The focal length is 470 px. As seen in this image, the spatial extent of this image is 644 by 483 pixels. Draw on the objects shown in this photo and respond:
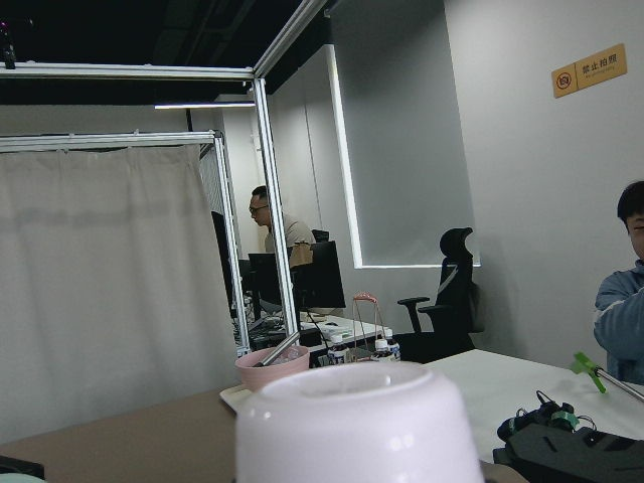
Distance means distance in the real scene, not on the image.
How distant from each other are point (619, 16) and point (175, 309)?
2529 millimetres

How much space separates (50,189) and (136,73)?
25.21 inches

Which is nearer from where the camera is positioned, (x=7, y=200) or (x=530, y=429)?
(x=530, y=429)

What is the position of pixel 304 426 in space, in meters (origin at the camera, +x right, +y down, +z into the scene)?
(-0.004, 0.037, 0.093)

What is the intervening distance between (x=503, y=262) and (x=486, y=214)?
0.338 m

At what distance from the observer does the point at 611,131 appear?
2384 millimetres

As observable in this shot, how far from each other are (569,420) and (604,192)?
1.964m

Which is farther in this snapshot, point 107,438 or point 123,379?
point 123,379

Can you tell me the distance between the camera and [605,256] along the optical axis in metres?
2.464

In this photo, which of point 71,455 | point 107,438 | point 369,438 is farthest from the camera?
point 107,438

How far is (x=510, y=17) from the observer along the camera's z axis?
9.325 ft

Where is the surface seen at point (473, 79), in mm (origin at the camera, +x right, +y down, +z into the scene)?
(1017, -1084, 3150)

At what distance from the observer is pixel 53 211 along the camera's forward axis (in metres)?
1.745

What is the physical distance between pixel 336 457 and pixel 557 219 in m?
2.936

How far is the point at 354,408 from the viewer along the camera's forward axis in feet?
0.313

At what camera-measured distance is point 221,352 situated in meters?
1.950

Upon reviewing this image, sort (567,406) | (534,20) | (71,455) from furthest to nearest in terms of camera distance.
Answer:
(534,20), (71,455), (567,406)

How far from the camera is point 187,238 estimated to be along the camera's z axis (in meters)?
1.945

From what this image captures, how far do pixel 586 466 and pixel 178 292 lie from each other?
157.5cm

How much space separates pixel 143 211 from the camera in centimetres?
187.8

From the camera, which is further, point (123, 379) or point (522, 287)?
point (522, 287)

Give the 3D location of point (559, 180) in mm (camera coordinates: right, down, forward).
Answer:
(1352, -340, 2656)

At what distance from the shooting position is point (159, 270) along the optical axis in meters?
1.877
